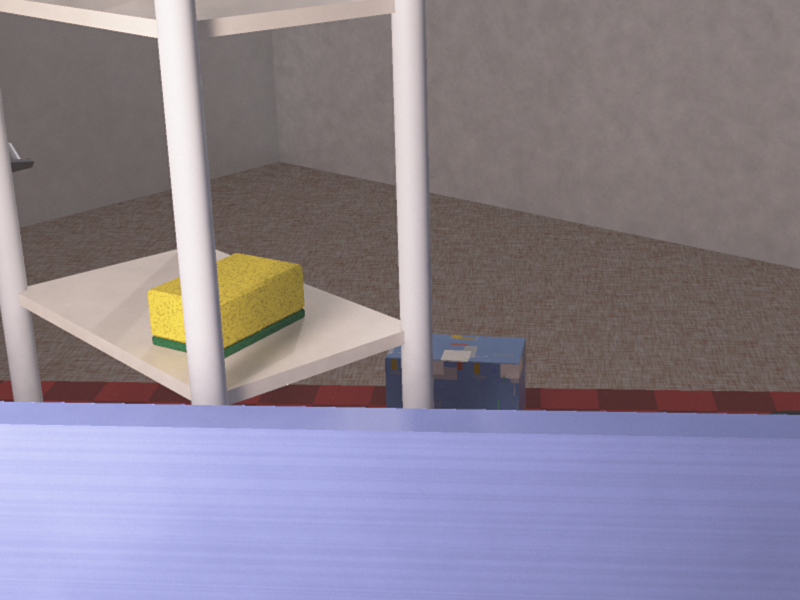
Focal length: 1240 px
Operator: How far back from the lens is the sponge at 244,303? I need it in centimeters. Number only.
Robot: 79.5
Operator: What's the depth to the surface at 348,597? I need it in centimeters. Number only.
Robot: 47.8
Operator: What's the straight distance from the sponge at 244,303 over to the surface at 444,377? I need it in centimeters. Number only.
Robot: 40.5
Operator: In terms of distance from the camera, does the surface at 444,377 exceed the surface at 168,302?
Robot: yes
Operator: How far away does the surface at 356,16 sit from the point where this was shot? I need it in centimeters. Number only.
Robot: 73.7
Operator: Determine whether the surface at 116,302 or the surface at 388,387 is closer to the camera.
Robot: surface at 116,302
